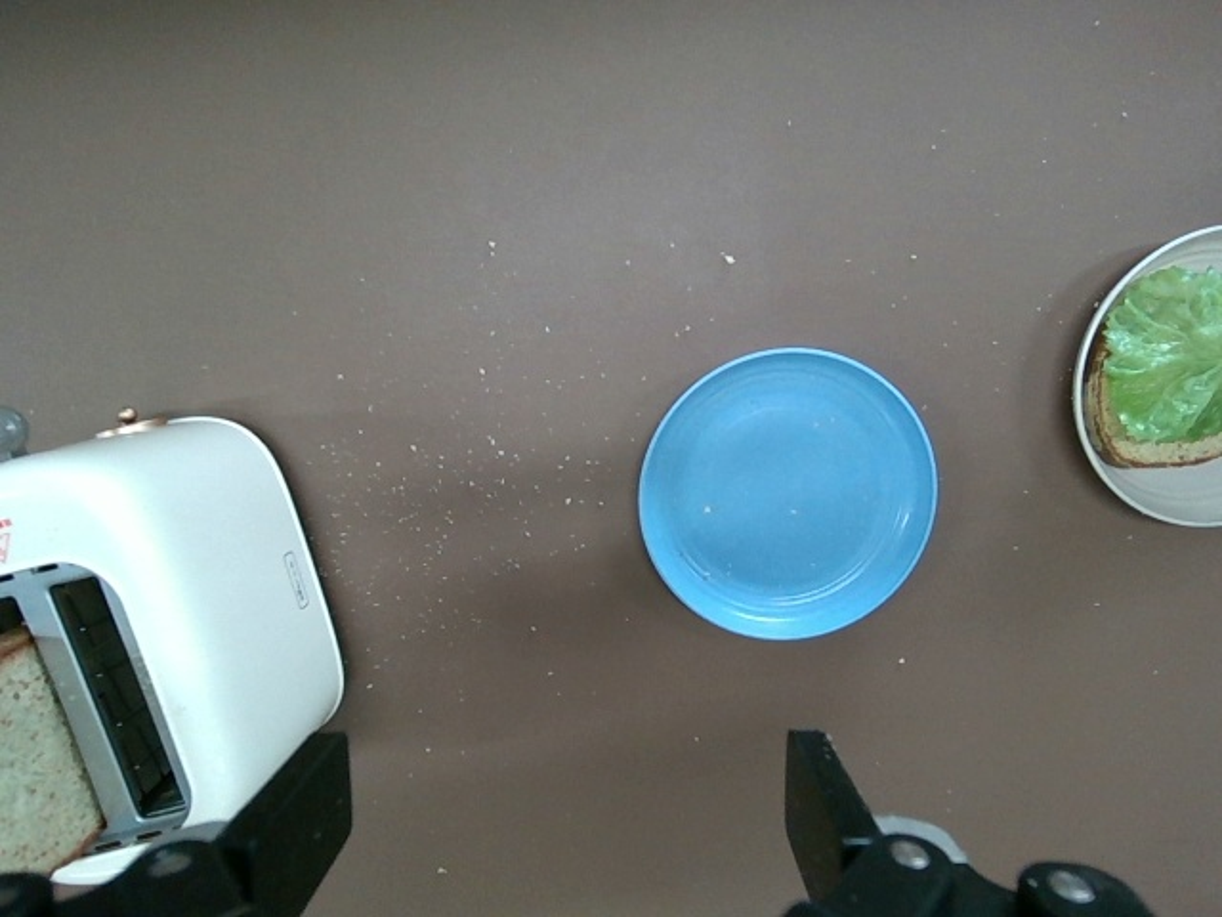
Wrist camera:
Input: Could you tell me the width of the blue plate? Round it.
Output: 0.20 m
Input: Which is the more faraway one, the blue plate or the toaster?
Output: The blue plate
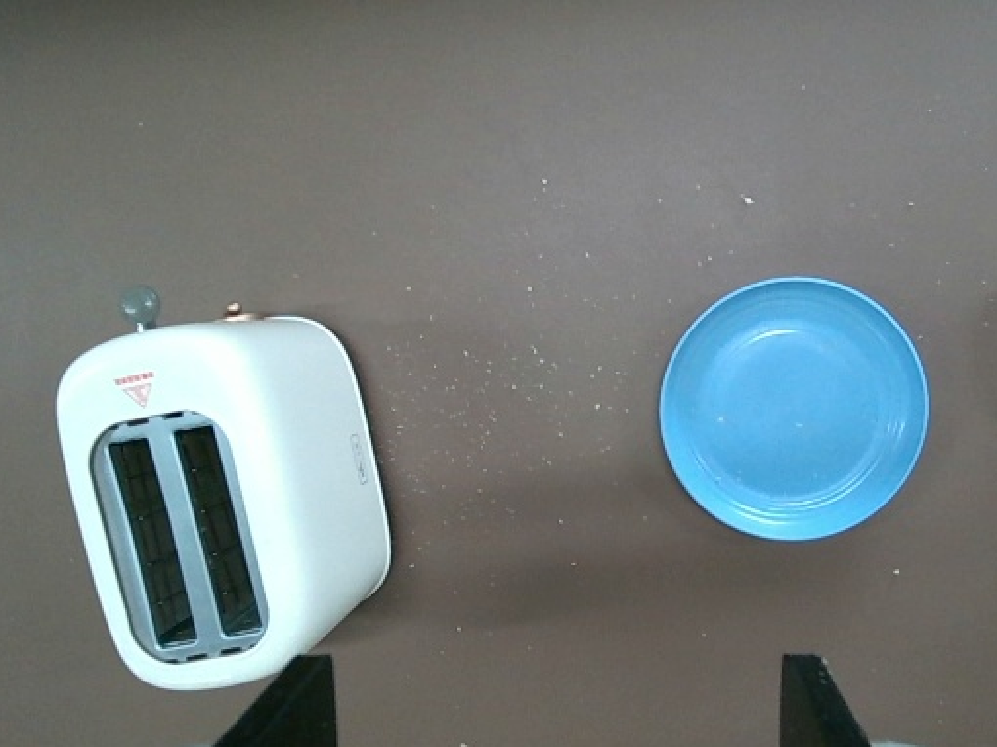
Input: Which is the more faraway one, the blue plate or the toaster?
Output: The blue plate
